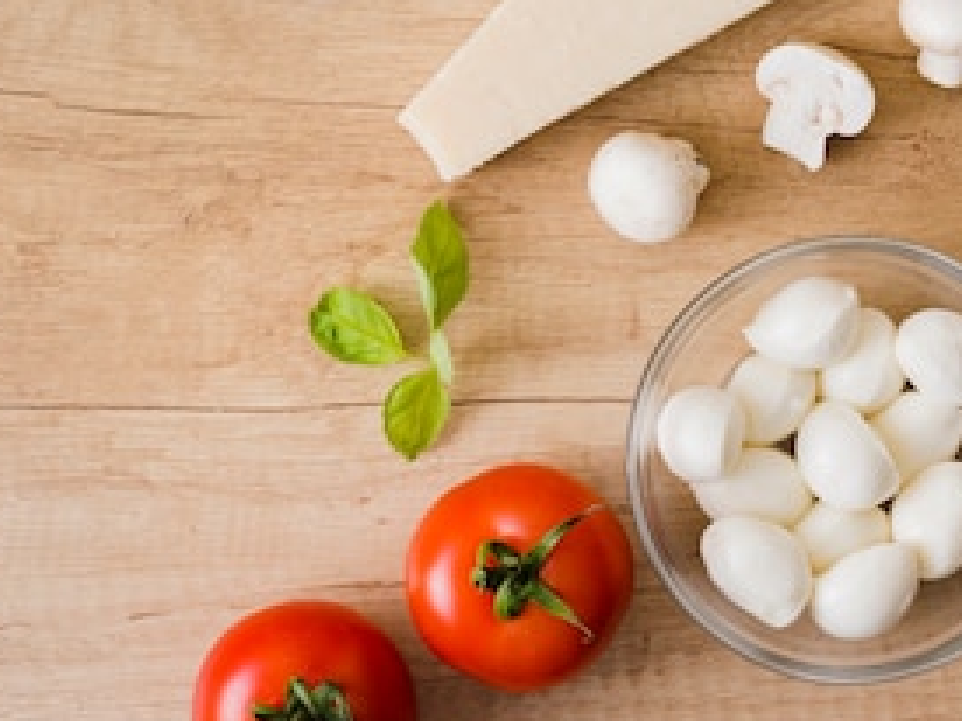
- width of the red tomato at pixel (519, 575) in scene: 6.8 centimeters
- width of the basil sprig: 4.4 centimeters
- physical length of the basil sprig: 7.6 centimeters
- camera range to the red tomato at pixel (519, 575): 89.8 centimeters
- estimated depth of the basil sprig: 95.3 centimeters
